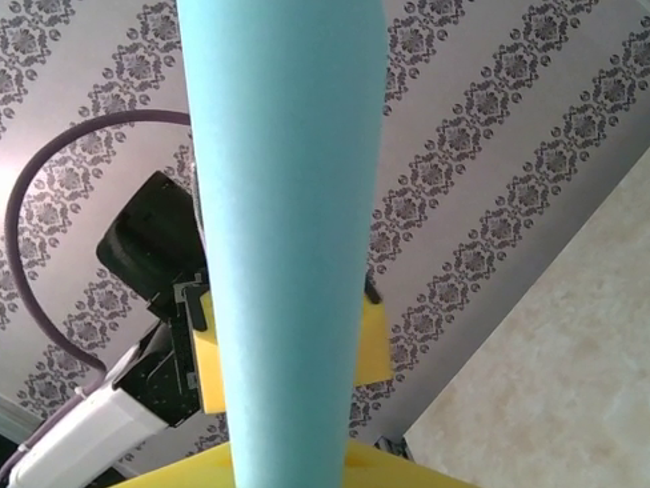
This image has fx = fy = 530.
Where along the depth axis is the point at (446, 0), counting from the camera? 700 mm
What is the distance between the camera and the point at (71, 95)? 669 mm
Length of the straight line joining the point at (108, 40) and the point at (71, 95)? 86 mm
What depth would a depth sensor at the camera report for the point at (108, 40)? 660 mm
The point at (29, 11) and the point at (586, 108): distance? 750 mm
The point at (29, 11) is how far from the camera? 645 mm
